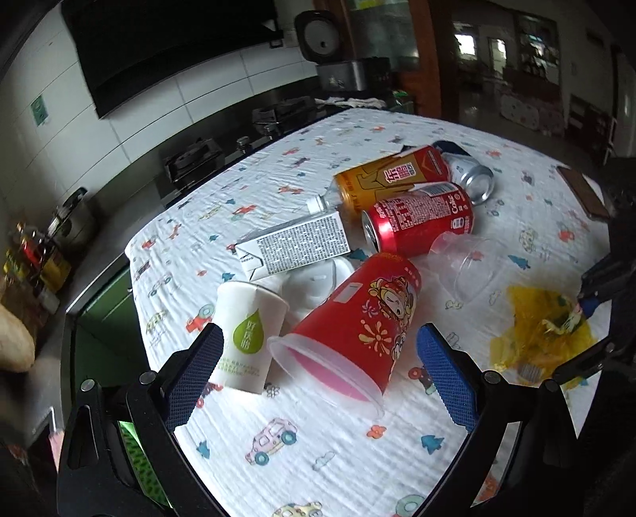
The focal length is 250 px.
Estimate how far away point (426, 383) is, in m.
0.17
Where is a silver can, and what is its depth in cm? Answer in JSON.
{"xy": [471, 179], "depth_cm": 24.8}
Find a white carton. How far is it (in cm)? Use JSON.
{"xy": [296, 249], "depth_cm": 23.2}
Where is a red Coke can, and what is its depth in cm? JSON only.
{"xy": [421, 219], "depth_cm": 20.9}
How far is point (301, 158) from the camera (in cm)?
49.2
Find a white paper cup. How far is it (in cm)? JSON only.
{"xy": [249, 334], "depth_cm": 17.2}
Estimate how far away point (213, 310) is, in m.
0.26
